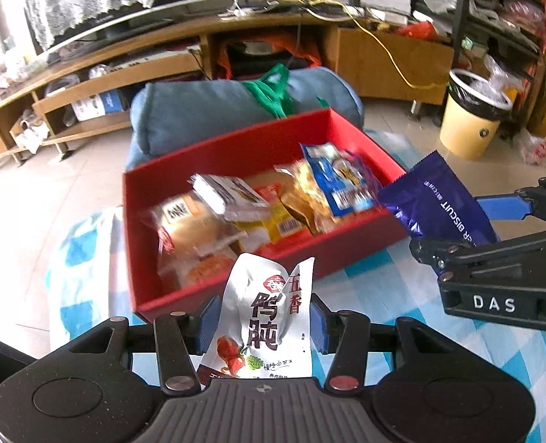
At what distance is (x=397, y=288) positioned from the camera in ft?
0.821

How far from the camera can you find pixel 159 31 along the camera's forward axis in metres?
0.689

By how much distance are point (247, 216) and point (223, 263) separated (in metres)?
0.049

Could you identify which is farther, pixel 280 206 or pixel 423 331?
pixel 280 206

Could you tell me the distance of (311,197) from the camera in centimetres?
27.7

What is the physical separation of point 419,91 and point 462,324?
2.765ft

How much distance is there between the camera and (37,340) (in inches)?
17.46

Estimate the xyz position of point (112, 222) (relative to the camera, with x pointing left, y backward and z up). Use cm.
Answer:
(21.1, -32.3, 0.1)

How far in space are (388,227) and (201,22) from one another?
0.838 m

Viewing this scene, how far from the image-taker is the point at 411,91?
30.88 inches

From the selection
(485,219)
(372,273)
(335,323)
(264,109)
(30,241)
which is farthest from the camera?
(30,241)

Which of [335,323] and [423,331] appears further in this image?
[335,323]

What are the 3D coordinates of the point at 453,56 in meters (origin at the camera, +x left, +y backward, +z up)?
(-0.644, -0.700, 0.597)

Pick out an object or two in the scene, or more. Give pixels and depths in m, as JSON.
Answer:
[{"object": "red box", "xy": [343, 135], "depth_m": 0.336}, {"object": "rolled blue cushion", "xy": [205, 105], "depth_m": 0.344}, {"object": "silver snack pouch", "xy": [265, 321], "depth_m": 0.135}, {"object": "yellow waste bin", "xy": [469, 116], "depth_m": 0.698}, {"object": "long wooden TV stand", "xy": [116, 72], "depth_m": 0.667}]

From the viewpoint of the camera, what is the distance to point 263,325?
135 mm

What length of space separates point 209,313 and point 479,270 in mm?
123

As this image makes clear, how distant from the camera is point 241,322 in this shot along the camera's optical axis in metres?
0.136

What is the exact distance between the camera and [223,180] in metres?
0.282
